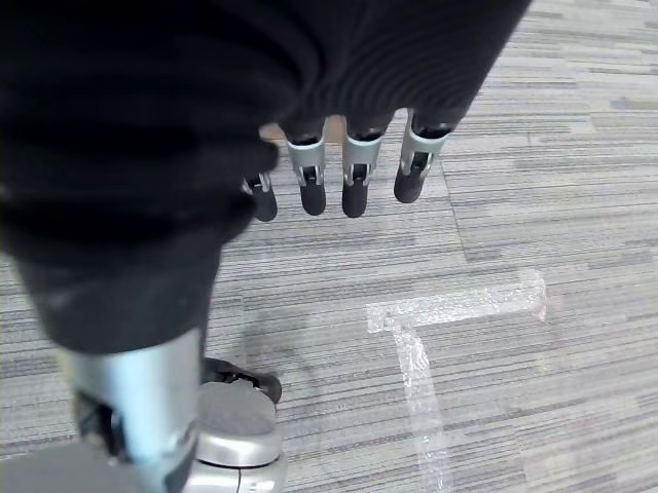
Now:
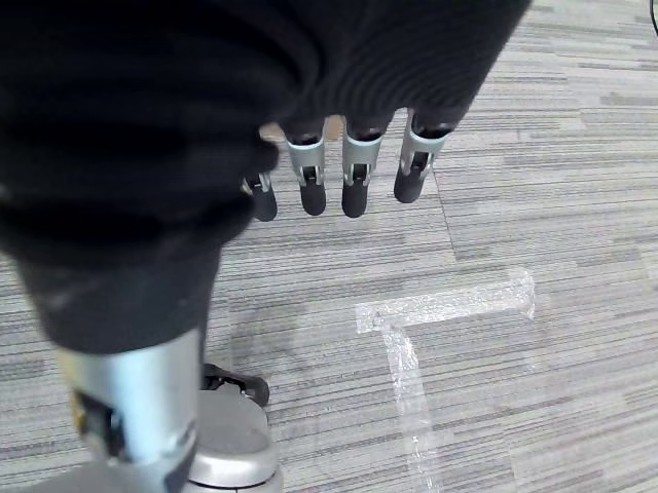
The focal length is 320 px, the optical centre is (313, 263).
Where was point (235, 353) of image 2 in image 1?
[249, 351]
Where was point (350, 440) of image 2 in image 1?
[361, 438]
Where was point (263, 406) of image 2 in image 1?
[275, 402]
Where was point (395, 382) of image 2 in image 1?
[405, 382]
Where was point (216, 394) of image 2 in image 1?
[229, 386]
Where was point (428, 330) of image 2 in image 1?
[438, 330]
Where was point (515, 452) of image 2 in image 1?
[527, 453]
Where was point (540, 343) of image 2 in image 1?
[551, 345]
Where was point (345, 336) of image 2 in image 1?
[356, 335]
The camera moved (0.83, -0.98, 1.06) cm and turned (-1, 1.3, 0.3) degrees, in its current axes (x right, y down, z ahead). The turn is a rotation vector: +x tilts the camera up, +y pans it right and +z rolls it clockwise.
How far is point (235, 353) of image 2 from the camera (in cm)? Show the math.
Same point in image 1: (249, 351)
Lens distortion: small
Without the rotation = (249, 351) rotated by (1, -1.3, -0.3) degrees = (242, 346)
Parallax in x = 242 - 235 = 7 px, too small to triangulate
Depth by eye ≈ 52.8 cm
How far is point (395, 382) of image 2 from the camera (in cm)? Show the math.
Same point in image 1: (405, 382)
Lens distortion: small
Without the rotation = (405, 382) rotated by (1, -1.3, -0.3) degrees = (397, 375)
Parallax in y = 375 - 382 = -7 px, too small to triangulate
Depth by eye ≈ 55.3 cm
